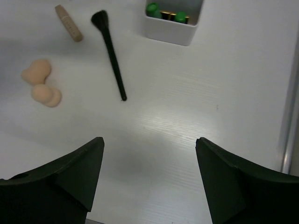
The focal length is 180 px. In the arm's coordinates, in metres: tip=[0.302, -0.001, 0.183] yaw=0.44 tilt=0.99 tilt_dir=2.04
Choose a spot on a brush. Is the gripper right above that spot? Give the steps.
Brush: pixel (112, 56)
Where the gripper would land: (154, 140)
Gap right in the picture ≈ -0.082 m
Gap up in the picture ≈ 0.161 m
Picture right, in the arm's axes = (cos(yaw), sin(yaw)) = (cos(0.44), sin(0.44)) = (0.905, 0.426)
Picture up, in the arm's axes = (-sin(yaw), cos(yaw)) = (-0.426, 0.905)
Move = gap right × picture right + gap up × picture up = -0.082 × (0.905, 0.426) + 0.161 × (-0.426, 0.905) = (-0.143, 0.111) m
Goal = tip + move = (0.302, -0.001) + (-0.143, 0.111) = (0.159, 0.110) m
Length of the move = √((-0.143)² + 0.111²) = 0.181 m
Lined up (within 0.02 m)? 0.181 ≥ 0.02, so no
